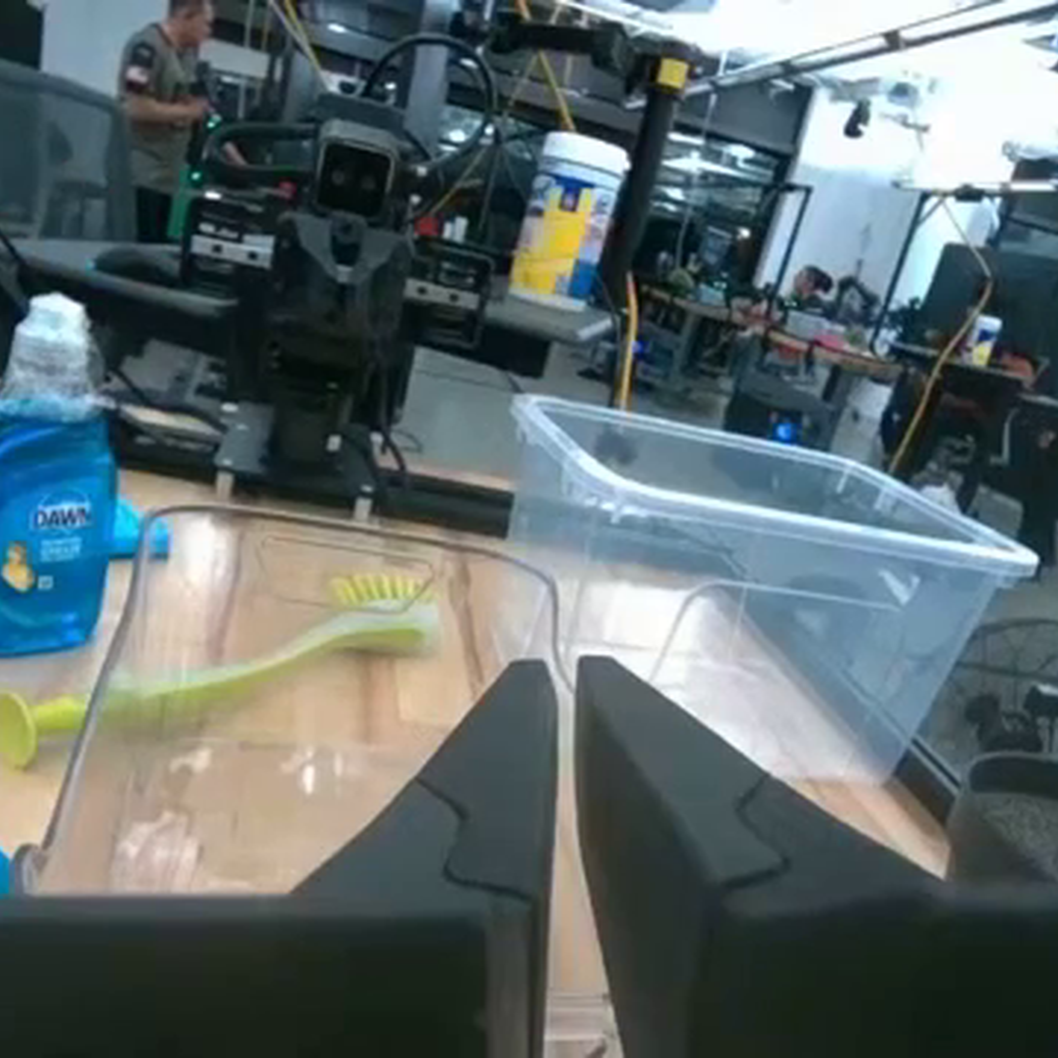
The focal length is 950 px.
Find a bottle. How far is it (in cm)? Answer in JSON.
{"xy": [36, 474], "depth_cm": 42.0}
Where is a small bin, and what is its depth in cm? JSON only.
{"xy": [768, 577], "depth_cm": 44.9}
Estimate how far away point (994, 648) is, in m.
1.938
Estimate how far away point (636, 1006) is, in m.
0.079
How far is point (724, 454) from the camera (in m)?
0.613
